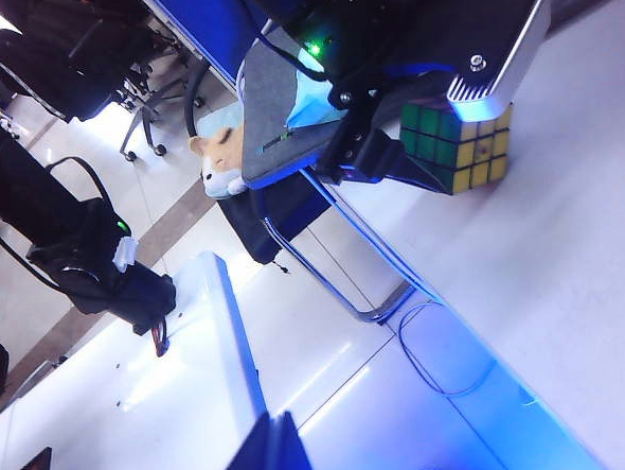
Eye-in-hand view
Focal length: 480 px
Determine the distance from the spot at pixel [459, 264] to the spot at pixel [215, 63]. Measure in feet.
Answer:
~1.9 ft.
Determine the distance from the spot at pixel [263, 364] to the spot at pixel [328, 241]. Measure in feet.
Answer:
~1.5 ft.
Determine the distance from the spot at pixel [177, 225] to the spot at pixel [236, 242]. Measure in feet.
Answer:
~1.7 ft.
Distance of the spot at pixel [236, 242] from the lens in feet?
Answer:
~6.4 ft.
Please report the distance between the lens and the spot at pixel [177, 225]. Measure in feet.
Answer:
~7.7 ft.
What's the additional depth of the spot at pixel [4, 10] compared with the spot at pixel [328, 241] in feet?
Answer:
~1.8 ft.
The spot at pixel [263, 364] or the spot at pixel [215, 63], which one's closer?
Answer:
The spot at pixel [215, 63].
